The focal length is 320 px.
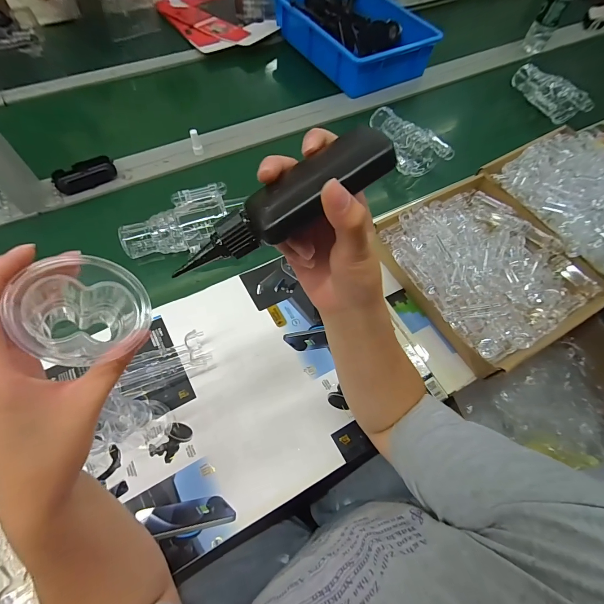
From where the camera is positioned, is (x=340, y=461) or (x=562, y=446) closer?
(x=340, y=461)

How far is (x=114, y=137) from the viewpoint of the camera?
114.6 cm

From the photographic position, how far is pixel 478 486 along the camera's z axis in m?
0.251

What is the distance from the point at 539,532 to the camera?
8.00 inches

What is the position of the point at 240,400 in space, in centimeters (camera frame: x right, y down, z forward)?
(-8.7, 14.2, 45.2)

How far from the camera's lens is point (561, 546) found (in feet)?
0.615

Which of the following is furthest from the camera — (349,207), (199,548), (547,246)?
(547,246)

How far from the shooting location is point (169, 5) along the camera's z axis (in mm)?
1023

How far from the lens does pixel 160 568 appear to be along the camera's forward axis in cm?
31.3

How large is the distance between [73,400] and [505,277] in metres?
0.584

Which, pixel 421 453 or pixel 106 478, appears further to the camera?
pixel 106 478

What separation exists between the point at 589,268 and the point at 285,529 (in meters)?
0.673

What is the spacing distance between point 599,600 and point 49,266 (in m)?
0.353

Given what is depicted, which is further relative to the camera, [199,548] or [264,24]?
[264,24]

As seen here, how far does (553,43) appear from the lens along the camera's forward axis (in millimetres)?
1211

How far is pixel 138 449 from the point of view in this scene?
0.417m

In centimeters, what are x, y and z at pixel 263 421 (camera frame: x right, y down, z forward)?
(-5.3, 16.8, 44.0)

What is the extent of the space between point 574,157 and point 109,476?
96.1 centimetres

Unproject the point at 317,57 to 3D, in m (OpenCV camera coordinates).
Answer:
(0.041, -0.642, 0.882)

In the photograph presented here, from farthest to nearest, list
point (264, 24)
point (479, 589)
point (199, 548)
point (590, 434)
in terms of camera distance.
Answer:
point (264, 24), point (590, 434), point (199, 548), point (479, 589)

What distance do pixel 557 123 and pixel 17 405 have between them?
121.7 cm

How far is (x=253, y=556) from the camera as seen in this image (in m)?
0.486

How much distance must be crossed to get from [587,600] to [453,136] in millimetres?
1358
